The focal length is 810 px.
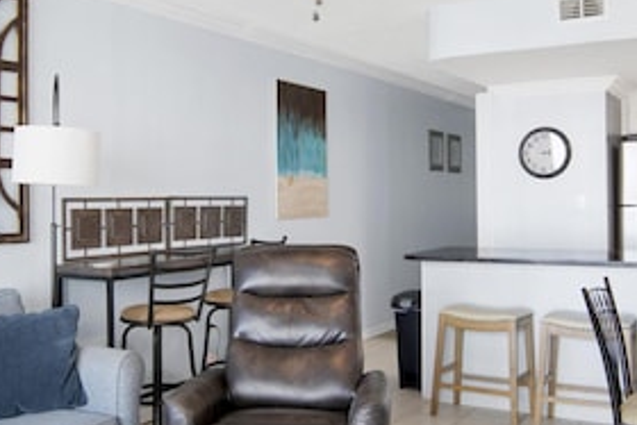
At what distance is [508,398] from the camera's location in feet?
16.2

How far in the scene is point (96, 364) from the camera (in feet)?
10.6

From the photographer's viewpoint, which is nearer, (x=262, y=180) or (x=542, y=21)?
(x=542, y=21)

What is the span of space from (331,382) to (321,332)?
0.22 m

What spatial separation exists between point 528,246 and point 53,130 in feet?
12.4

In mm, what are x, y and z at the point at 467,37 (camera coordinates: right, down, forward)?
(887, -1058, 4930)

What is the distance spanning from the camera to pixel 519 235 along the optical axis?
6.12 meters

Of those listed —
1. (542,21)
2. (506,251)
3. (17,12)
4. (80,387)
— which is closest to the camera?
(80,387)

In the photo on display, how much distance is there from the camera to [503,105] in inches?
241

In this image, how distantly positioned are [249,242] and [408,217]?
2881 mm

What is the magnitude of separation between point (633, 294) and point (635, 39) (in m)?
1.43

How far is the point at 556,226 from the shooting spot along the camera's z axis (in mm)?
6017

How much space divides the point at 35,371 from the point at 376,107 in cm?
496

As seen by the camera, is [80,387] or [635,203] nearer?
[80,387]

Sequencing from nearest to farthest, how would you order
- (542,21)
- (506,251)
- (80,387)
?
(80,387) < (542,21) < (506,251)

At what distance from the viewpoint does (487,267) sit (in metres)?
5.07

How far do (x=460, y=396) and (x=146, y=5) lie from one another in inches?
120

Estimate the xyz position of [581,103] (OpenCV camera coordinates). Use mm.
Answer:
(1863, -784, 5920)

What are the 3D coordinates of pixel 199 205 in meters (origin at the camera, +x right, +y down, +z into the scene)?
(-0.78, -0.05, 5.17)

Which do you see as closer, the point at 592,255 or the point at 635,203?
the point at 592,255

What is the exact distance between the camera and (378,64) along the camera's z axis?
23.1ft

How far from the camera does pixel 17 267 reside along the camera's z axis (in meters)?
3.92

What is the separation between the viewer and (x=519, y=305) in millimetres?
4998
